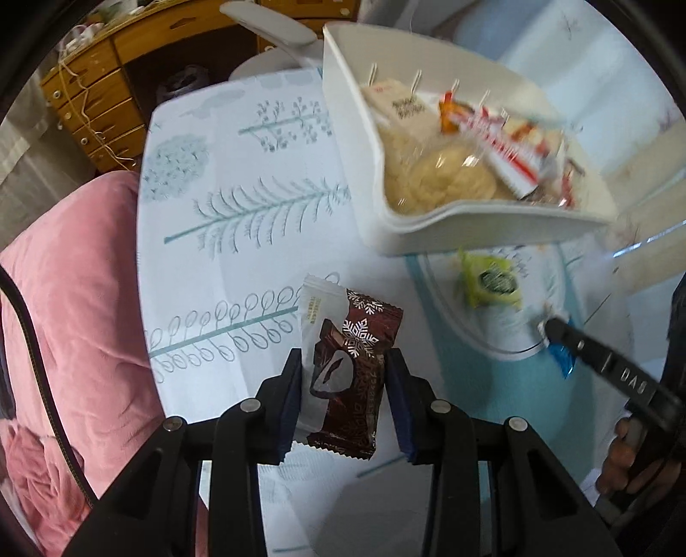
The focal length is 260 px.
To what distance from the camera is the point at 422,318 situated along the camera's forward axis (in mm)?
191

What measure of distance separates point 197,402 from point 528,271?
316 mm

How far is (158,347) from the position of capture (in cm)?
15.7

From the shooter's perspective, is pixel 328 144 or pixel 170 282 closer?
pixel 170 282

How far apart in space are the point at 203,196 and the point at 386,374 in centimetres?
19.5

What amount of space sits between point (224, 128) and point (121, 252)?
0.965 ft

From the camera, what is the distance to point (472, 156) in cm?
13.9

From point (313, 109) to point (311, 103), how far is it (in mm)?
12

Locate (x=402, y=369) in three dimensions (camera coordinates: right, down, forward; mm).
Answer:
(23, 30, 95)

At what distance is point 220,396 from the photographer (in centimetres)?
15.7

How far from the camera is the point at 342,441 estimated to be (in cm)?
9.4

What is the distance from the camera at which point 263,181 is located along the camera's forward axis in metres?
0.200

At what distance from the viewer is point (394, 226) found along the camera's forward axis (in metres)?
0.137

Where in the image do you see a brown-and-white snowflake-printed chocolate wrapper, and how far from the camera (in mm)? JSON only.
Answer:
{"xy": [343, 369], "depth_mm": 104}

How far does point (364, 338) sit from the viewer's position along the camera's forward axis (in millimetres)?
111

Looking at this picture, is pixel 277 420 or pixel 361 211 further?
pixel 361 211

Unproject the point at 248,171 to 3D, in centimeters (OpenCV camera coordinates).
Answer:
(-7.9, -10.3, 20.1)

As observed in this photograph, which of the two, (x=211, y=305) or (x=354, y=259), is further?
(x=354, y=259)
